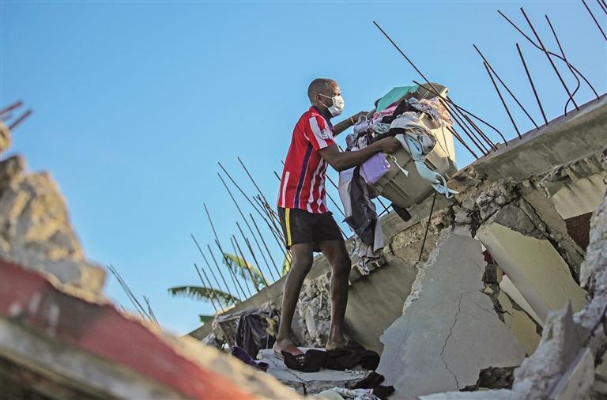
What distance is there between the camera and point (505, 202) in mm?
4766

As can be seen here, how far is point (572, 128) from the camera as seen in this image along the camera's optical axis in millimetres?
4266

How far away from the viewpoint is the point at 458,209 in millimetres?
5031

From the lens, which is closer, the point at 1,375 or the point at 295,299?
the point at 1,375

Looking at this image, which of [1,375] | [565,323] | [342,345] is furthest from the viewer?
[342,345]

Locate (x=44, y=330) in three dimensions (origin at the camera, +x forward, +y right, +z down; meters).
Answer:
(1.72, -0.59, 0.30)

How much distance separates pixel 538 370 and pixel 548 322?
20 cm

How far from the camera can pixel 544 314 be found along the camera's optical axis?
14.0ft

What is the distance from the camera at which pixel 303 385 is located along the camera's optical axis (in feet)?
14.1

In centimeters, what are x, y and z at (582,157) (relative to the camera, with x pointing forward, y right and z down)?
(431, 159, -24)

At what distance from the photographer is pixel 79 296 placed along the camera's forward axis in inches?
71.1

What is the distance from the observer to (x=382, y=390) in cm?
399

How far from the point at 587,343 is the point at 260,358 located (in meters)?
2.42

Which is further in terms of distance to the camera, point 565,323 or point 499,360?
point 499,360

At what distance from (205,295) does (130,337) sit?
1444cm

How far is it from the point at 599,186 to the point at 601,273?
3.81 feet

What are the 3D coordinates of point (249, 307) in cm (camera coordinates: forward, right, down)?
(694, -50, 99)

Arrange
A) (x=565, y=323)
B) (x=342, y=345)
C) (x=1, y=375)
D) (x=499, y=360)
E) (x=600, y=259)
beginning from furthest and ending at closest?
(x=342, y=345), (x=499, y=360), (x=600, y=259), (x=565, y=323), (x=1, y=375)

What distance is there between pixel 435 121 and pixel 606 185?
1.18m

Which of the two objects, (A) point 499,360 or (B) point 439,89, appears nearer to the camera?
(A) point 499,360

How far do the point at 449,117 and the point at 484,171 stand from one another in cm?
46

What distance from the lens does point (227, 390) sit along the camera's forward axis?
1832 millimetres

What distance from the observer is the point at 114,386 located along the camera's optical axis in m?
1.73
